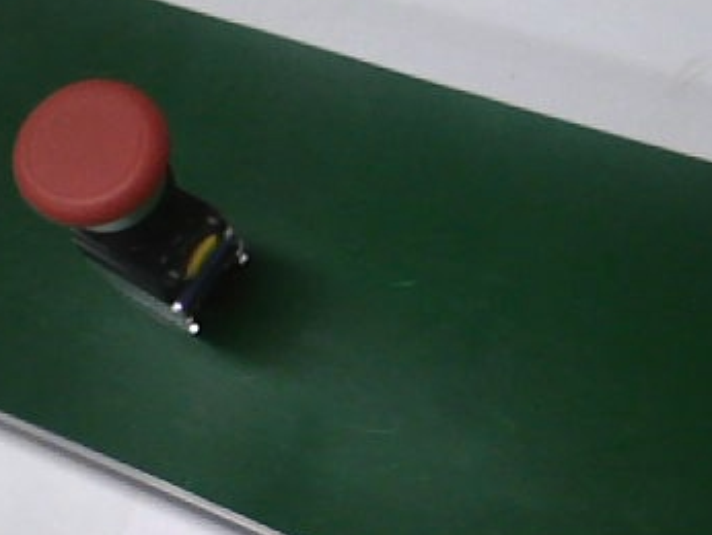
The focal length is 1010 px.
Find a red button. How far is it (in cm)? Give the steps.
Pixel: (93, 145)
Edges: (15, 154), (167, 154)
Span in the image = 167 − 15 = 152 px
Actual span ≈ 3.3 cm
Distance from the camera = focal length × actual span ÷ span in the image = 1010 × 3.3 ÷ 152 = 21.9 cm
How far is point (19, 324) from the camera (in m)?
0.310
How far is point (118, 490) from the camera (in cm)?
36.6
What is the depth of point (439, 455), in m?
0.278
